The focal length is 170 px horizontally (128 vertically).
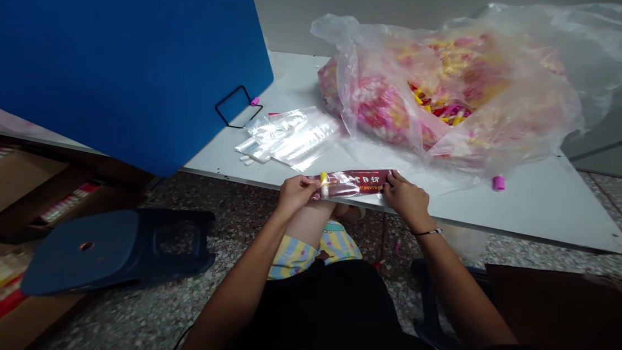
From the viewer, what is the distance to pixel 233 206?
42.00 inches

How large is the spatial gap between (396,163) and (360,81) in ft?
0.962

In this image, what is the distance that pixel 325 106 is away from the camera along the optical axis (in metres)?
0.559

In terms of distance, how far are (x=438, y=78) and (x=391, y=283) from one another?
112.5 cm

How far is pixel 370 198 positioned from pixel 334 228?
151mm

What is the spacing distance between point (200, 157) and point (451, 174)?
62.5cm

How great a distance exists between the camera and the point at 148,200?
111.9cm

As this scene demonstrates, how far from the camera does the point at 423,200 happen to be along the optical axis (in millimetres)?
337

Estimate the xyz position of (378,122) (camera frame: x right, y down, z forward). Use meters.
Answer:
(0.172, -0.181, 0.428)

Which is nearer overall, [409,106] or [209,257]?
[409,106]

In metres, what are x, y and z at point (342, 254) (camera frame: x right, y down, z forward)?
(0.068, 0.225, 0.390)

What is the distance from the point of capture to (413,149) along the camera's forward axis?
1.404 ft

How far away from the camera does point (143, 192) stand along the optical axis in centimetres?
114.2

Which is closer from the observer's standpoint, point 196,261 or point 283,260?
point 283,260

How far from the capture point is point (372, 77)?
42.4 cm

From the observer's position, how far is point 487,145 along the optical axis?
0.365 meters

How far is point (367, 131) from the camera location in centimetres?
47.1

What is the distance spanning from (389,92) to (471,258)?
1.071m

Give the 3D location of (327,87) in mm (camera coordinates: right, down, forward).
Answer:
(53, -374, 531)

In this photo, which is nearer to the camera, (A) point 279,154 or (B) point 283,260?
(B) point 283,260

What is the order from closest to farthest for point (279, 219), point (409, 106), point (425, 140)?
point (279, 219) < point (409, 106) < point (425, 140)

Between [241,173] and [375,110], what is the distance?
0.393 metres

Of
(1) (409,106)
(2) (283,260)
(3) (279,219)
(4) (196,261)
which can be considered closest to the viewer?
(3) (279,219)
